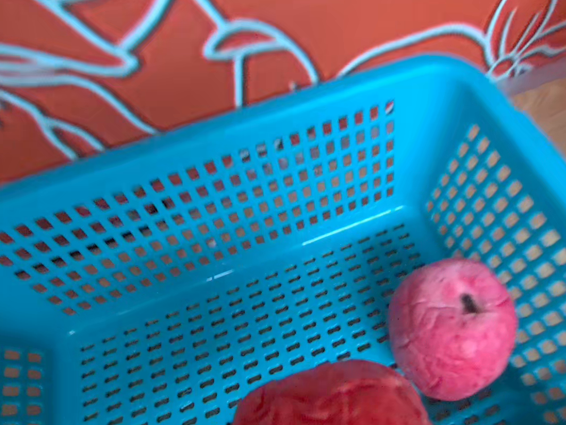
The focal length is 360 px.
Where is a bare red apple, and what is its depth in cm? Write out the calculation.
Pixel: (452, 320)
Opposite edges: (392, 349), (514, 308)
Size in pixels = sqrt((514 - 392)^2 + (349 - 308)^2) = 129 px
Real size ≈ 6.7 cm
Depth = focal length * real size / size in pixels = 360 * 6.7 / 129 = 18.7 cm
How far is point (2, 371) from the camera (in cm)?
21.3
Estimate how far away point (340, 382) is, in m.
0.084
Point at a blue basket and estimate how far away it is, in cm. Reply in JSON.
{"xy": [48, 334], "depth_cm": 24.4}
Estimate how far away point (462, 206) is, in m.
0.247
